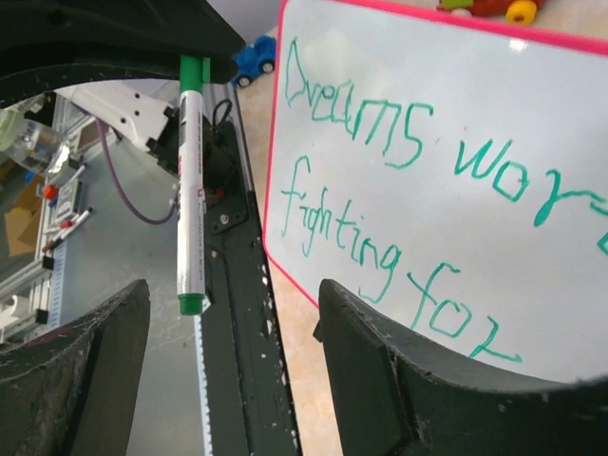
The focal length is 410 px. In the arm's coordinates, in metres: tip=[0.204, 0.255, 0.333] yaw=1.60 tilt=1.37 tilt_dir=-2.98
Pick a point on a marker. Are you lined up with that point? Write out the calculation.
Marker: at (194, 66)
Where the gripper would land if lowered straight down: (430, 376)
Error right in the picture ≈ -0.014 m
Error up in the picture ≈ 0.106 m
Picture right, in the arm's axes = (cos(yaw), sin(yaw)) = (cos(1.60), sin(1.60)) = (-0.029, 1.000)
Picture up, in the arm's axes = (-sin(yaw), cos(yaw)) = (-1.000, -0.029)
Move = error right * picture right + error up * picture up = -0.014 * (-0.029, 1.000) + 0.106 * (-1.000, -0.029) = (-0.106, -0.017) m
New position = tip + move = (0.204, 0.255) + (-0.106, -0.017) = (0.098, 0.238) m
Length of the move = sqrt((-0.106)^2 + (-0.017)^2) = 0.107 m
Lined up (within 0.02 m)? 0.107 >= 0.02, so no
